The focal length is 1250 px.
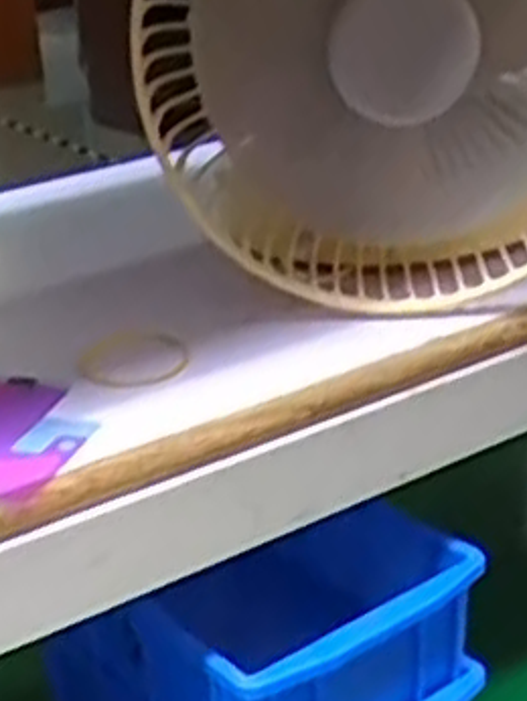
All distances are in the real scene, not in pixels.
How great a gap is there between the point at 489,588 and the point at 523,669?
0.08 metres

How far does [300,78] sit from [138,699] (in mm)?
276

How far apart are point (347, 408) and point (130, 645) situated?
6.28 inches

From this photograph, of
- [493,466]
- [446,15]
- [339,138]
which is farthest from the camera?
[493,466]

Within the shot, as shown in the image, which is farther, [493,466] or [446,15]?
[493,466]

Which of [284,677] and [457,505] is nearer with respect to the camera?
[284,677]

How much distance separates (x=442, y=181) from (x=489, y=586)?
0.67 m

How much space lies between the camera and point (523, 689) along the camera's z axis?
1122 mm

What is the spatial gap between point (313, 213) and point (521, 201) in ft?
0.29

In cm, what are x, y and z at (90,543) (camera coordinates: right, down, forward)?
(-5.7, 6.4, 40.6)

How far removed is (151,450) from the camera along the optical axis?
16.28 inches

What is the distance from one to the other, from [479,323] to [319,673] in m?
0.15

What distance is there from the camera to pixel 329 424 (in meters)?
0.46

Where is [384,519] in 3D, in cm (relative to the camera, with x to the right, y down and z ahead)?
(5.3, 7.5, 54.7)

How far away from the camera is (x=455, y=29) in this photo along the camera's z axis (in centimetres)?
45.0

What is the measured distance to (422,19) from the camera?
0.45 m

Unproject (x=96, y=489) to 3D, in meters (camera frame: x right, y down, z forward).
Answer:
(-0.055, 0.045, 0.404)

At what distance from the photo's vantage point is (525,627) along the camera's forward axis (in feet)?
3.64

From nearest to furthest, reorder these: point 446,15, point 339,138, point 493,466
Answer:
point 446,15, point 339,138, point 493,466

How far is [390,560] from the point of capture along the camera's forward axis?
1.810ft

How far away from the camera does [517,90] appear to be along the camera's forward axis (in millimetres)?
527

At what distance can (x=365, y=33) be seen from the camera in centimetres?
45.9

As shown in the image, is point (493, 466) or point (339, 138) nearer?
point (339, 138)
